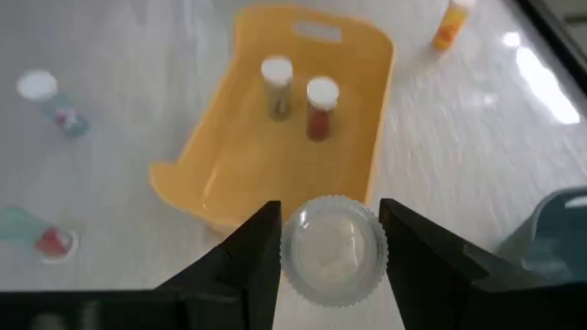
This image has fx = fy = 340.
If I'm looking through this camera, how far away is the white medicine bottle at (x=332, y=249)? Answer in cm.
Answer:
Roughly 8.8 cm from the viewpoint.
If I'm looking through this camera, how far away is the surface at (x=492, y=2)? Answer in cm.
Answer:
Roughly 42.4 cm from the viewpoint.
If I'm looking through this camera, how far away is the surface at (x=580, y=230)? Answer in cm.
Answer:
Roughly 27.4 cm from the viewpoint.
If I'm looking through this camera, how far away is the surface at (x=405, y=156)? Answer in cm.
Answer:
Roughly 31.5 cm from the viewpoint.
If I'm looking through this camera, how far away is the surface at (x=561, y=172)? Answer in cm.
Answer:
Roughly 30.5 cm from the viewpoint.
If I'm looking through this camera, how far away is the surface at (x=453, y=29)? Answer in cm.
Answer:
Roughly 36.0 cm from the viewpoint.
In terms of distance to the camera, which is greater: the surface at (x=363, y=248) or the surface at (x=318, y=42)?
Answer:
My answer is the surface at (x=318, y=42).
